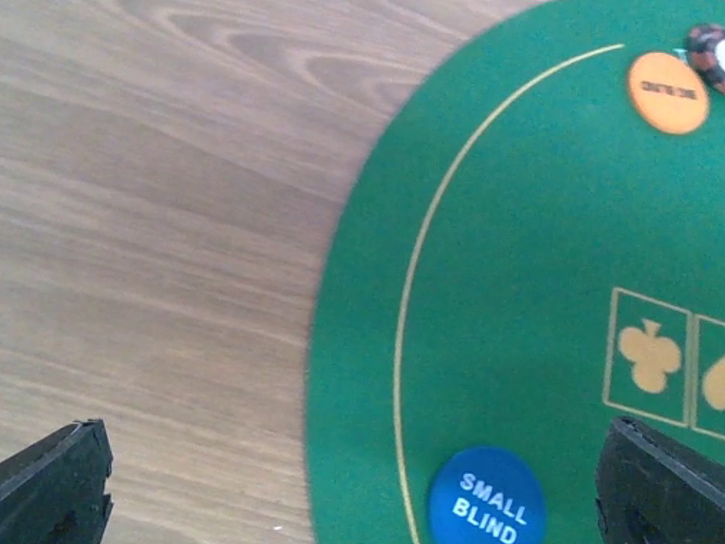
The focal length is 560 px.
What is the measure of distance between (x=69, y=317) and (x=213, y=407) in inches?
2.50

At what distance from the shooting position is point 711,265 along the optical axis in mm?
285

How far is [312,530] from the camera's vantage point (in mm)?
208

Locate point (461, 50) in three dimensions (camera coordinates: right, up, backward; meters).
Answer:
(0.050, 0.112, -0.282)

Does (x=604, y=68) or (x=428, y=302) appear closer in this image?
(x=428, y=302)

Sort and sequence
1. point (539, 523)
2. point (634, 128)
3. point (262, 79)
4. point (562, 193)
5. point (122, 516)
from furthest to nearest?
point (634, 128)
point (562, 193)
point (262, 79)
point (539, 523)
point (122, 516)

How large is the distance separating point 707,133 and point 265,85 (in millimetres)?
240

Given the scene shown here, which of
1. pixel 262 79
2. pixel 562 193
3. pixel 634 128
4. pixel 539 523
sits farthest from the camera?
pixel 634 128

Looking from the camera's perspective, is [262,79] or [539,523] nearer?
[539,523]

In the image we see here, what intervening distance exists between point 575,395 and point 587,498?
0.04m

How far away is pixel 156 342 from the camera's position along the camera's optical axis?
0.21 m

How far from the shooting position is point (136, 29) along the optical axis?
0.24 metres

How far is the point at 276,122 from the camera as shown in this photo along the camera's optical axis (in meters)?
0.25

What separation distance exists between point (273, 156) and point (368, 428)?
12.1 cm

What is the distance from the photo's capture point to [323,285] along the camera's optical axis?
0.23m

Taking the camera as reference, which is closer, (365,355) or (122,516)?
(122,516)

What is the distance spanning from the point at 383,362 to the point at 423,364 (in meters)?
0.02

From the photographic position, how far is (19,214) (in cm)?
21.0

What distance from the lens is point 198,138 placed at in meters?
0.24

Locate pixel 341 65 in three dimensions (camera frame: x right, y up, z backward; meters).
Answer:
(-0.010, 0.098, -0.264)

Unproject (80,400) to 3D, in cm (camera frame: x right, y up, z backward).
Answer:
(-10.2, -4.6, -20.0)

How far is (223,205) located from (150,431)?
0.09 metres

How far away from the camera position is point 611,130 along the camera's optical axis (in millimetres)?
292
